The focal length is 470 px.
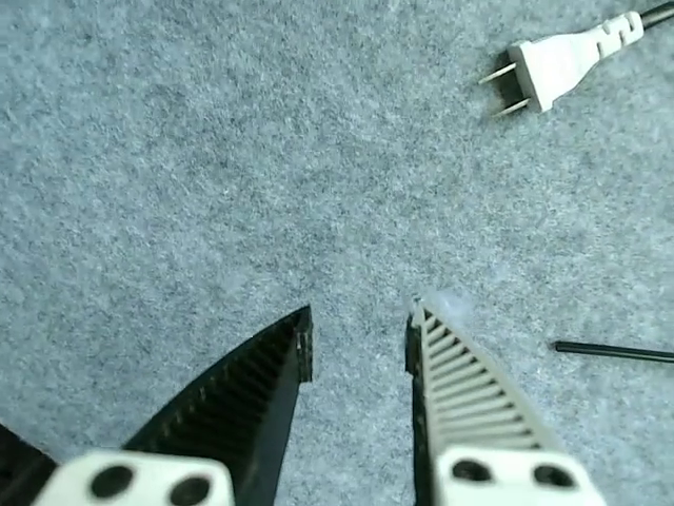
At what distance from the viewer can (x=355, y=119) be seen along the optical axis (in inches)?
6.65

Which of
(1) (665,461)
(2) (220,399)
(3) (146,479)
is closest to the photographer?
(3) (146,479)

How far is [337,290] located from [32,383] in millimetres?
145

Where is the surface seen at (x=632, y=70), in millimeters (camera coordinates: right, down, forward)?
(99, -62, 161)

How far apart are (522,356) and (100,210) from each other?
18.1cm

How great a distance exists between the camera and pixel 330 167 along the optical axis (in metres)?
0.175

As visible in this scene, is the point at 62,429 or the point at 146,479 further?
the point at 62,429

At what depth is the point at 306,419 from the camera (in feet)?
0.713

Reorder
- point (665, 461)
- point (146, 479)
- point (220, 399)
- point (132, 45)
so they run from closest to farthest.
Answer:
1. point (146, 479)
2. point (220, 399)
3. point (132, 45)
4. point (665, 461)

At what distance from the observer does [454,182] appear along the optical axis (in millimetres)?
176

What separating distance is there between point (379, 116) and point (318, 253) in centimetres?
5.7

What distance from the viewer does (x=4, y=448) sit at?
223 millimetres

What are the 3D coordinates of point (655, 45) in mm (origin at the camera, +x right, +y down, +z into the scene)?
(106, -69, 158)

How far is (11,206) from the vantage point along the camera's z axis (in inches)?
7.18

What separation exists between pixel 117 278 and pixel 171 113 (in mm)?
71

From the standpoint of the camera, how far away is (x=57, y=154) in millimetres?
175

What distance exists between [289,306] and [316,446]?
7.4 cm

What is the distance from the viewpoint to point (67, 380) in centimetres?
21.3

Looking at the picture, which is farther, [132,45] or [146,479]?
[132,45]

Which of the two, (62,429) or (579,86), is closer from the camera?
(579,86)

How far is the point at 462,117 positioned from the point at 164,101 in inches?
4.14

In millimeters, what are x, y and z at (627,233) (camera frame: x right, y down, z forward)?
(110, -7, 181)

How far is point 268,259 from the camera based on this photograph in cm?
18.9
